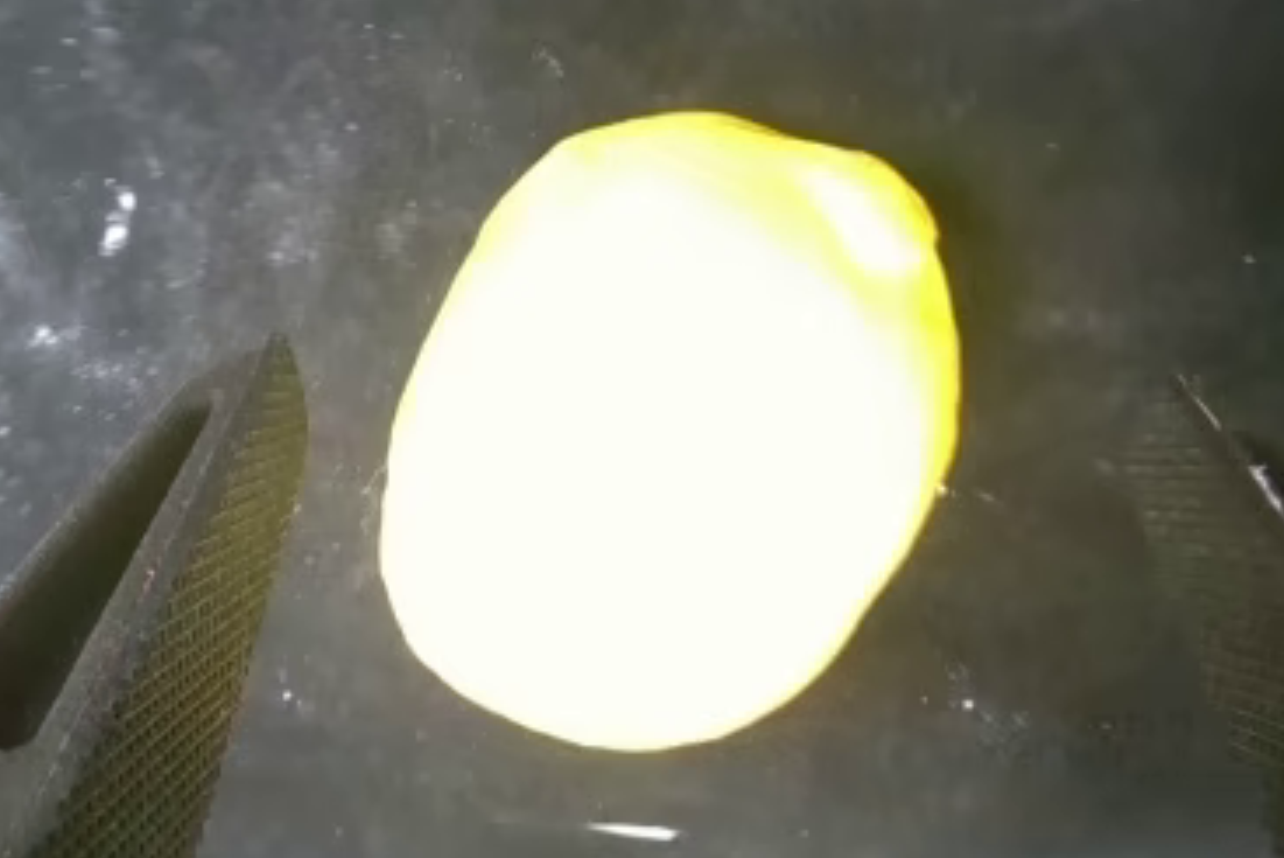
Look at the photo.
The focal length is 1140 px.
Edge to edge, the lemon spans 5.6 cm.
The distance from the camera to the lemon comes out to 11.2 cm.
